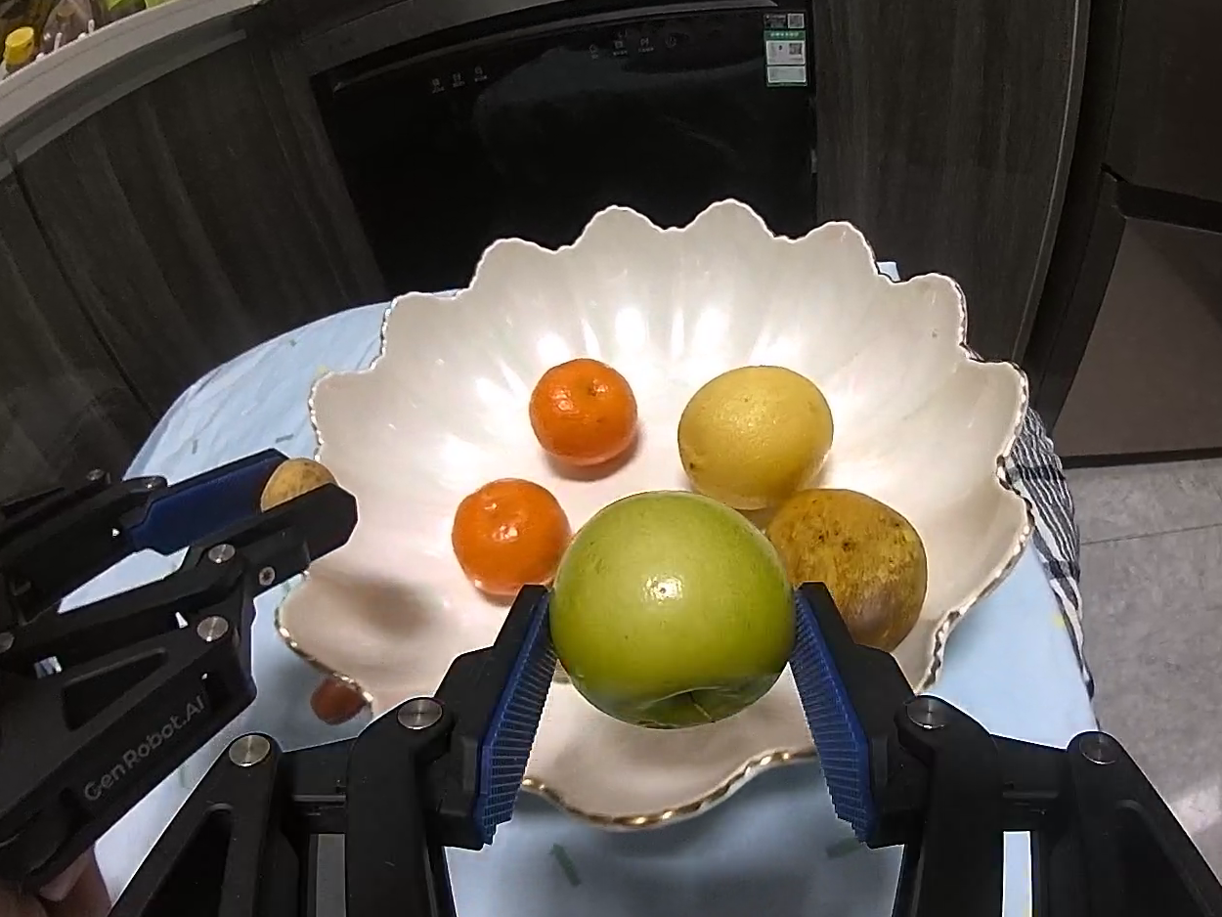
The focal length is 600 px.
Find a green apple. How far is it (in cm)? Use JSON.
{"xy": [671, 607], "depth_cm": 9.6}
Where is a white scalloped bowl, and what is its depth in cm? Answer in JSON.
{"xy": [703, 298], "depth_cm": 30.9}
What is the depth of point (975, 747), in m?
0.066
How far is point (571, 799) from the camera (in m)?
0.124
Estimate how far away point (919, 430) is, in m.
0.227
